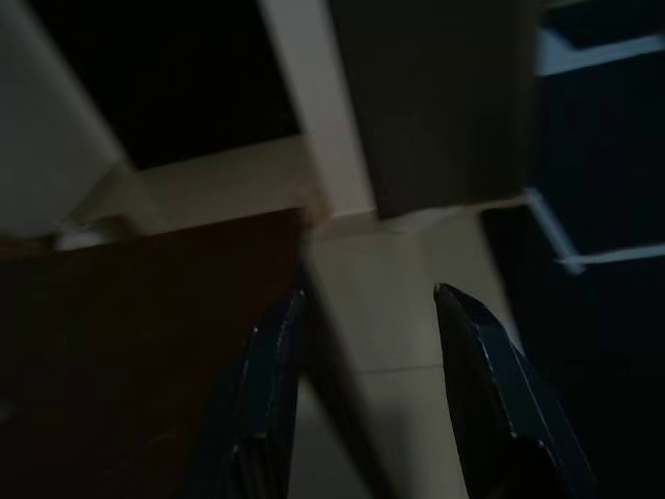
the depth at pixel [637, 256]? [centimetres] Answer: 102
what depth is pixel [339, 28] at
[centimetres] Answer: 100
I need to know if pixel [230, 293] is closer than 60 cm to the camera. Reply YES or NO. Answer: YES.
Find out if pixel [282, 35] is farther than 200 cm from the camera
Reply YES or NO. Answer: NO.
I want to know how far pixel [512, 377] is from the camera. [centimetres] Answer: 7
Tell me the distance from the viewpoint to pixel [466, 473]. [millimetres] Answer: 83
